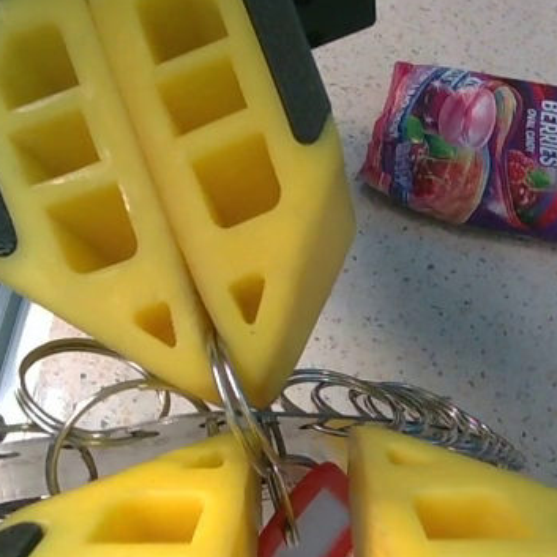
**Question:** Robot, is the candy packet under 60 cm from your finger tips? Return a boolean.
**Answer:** true

